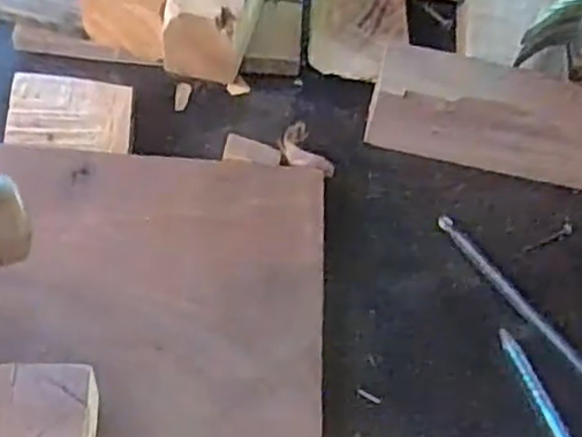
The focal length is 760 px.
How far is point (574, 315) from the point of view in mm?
401

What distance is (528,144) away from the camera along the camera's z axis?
1.362 ft

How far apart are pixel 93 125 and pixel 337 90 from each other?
0.479ft

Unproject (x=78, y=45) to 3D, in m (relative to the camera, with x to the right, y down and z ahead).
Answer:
(-0.128, -0.104, 0.454)

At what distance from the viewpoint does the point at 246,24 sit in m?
0.446

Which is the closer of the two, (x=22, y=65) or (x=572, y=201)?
(x=572, y=201)

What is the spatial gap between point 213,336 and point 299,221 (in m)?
0.076

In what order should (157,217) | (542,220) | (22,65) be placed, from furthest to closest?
1. (22,65)
2. (542,220)
3. (157,217)

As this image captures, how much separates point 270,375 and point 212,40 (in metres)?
0.191

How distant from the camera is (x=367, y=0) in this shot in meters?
0.497

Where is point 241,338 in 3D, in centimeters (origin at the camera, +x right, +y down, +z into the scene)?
(-2.3, 5.5, 34.3)

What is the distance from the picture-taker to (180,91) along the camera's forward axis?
0.456 m

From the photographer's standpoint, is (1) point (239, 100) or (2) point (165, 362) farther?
(1) point (239, 100)

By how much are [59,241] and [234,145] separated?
0.115 m

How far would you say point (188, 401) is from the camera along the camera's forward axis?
1.062 ft

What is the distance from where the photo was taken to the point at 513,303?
1.273 feet

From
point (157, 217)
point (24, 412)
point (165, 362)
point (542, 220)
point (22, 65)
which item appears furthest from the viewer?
point (22, 65)

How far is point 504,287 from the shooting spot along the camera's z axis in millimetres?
394

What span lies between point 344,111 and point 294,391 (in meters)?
0.191

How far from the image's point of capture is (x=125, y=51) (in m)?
0.459

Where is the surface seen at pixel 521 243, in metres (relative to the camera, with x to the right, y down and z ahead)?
(0.123, 0.014, 0.417)

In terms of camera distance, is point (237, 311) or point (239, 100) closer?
point (237, 311)

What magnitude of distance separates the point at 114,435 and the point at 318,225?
145mm
